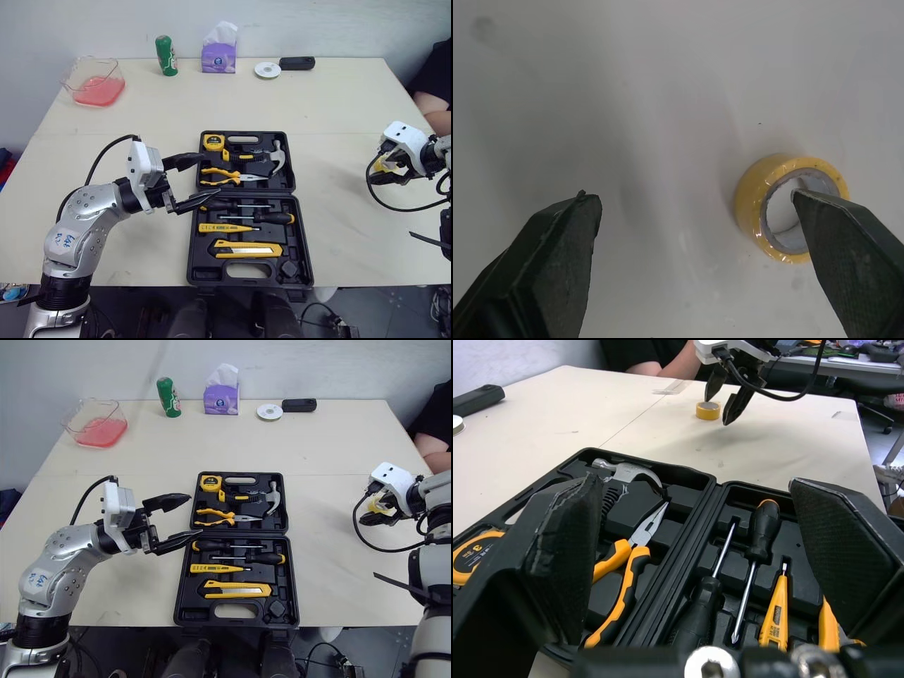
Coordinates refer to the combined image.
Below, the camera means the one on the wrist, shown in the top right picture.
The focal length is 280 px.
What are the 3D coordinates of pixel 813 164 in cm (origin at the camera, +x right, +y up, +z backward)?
(5.6, 0.2, -11.2)

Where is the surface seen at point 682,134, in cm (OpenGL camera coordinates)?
(0.2, 1.5, -11.5)

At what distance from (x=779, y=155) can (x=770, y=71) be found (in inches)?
1.45

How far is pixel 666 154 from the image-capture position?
114 mm

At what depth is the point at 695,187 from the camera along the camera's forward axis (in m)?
0.118

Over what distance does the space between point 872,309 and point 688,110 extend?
0.286 feet

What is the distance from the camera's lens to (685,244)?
120mm

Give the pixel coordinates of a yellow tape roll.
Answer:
(791, 208)

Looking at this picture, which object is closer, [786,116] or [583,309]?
[583,309]

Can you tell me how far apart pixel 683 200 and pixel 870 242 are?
7.0 cm

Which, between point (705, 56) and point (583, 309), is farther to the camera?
point (705, 56)

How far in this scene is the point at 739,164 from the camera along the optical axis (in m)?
0.121

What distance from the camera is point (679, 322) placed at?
12.3 centimetres

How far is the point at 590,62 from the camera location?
4.13 inches

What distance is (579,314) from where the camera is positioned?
0.074 m

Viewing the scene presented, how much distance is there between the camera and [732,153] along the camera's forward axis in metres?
0.120

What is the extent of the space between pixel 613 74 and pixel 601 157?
33 millimetres
